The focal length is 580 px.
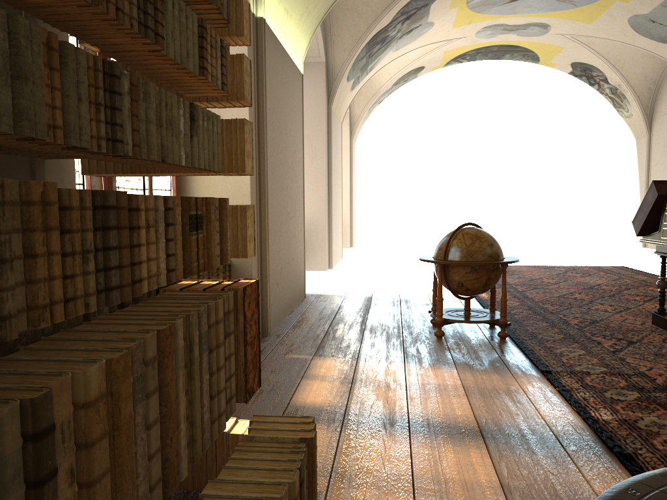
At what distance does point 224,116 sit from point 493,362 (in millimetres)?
4145

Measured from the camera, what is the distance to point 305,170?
1466 cm

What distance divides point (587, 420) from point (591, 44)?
1868 centimetres

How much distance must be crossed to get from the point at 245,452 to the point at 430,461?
1.63 m

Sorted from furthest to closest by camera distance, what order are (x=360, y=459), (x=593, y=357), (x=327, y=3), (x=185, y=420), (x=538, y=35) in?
(x=538, y=35) > (x=327, y=3) > (x=593, y=357) > (x=360, y=459) > (x=185, y=420)

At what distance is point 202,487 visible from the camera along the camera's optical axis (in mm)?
3319

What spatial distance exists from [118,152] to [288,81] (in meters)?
7.51

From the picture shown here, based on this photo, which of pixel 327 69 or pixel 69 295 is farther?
pixel 327 69

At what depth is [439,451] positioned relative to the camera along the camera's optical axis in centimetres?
394

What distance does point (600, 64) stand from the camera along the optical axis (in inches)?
811

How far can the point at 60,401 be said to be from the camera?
134cm

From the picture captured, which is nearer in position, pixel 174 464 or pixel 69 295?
pixel 69 295

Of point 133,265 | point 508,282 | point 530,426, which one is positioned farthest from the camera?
point 508,282

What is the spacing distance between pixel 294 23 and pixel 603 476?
7618mm

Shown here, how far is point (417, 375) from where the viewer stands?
5.69m

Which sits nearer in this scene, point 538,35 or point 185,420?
point 185,420

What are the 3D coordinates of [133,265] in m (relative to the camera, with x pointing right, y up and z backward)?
(-0.57, -0.01, -1.64)

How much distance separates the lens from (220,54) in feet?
8.11

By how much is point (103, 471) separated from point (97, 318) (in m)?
0.74

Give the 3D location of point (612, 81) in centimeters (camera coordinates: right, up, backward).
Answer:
(1029, 666, -2130)

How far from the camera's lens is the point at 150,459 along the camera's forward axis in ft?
5.94

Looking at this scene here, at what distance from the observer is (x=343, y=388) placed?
529 centimetres

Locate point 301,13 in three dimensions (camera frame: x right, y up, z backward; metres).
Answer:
(-0.50, 3.85, -8.98)
